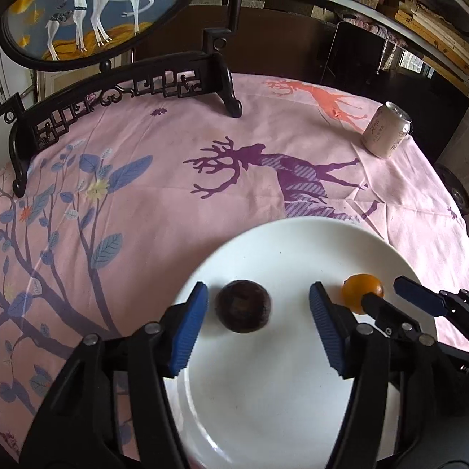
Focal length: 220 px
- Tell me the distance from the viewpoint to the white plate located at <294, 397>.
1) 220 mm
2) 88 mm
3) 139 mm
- 3
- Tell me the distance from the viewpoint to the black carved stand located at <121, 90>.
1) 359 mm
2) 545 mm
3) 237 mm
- 3
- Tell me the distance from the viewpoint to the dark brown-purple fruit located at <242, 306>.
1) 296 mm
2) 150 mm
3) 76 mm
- 2
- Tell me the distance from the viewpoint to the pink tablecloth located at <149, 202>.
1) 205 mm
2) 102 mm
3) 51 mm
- 1
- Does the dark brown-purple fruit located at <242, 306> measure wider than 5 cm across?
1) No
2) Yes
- 1
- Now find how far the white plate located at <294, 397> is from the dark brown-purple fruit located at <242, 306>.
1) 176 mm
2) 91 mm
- 2
